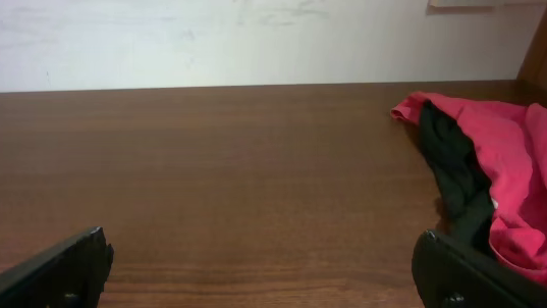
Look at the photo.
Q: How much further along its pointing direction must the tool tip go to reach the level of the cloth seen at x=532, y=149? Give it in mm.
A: 250 millimetres
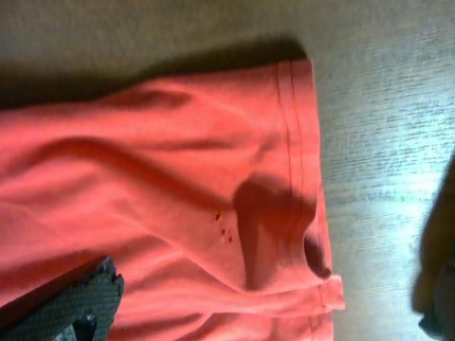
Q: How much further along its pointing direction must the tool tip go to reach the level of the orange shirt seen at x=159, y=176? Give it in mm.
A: 79 millimetres
